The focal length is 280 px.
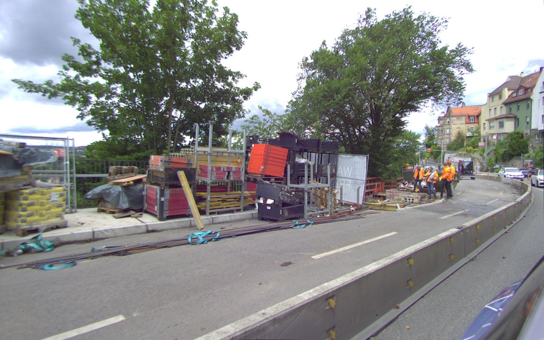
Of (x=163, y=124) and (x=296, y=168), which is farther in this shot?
(x=163, y=124)

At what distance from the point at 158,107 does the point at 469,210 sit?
40.2 ft

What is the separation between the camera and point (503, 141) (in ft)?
214

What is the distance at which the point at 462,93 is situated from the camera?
22.0 m

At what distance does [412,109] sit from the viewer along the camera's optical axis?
73.4ft

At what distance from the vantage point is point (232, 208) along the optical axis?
794cm

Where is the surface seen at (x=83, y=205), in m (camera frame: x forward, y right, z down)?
(9.06, -5.96, 1.21)

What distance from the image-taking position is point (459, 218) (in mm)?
8366

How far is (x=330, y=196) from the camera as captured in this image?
918 centimetres

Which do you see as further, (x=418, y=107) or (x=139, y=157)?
(x=418, y=107)

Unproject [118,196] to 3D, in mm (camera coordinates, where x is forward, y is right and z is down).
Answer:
(6944, -3693, 710)

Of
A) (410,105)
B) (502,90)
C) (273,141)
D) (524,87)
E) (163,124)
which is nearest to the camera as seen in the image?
(273,141)

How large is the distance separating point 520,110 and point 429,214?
7773 cm

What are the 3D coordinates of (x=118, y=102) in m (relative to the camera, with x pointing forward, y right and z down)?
(11.28, -6.01, -2.49)

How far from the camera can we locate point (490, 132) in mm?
76272

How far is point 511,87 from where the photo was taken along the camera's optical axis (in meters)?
68.7

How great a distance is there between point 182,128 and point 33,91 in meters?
4.60

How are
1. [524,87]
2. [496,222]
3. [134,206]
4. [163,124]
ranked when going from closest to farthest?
1. [496,222]
2. [134,206]
3. [163,124]
4. [524,87]

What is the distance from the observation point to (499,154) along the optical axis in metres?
63.8

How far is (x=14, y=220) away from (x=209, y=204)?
3.90m

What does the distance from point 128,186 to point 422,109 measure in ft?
83.2

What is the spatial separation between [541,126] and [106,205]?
80.1 m

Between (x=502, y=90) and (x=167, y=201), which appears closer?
(x=167, y=201)
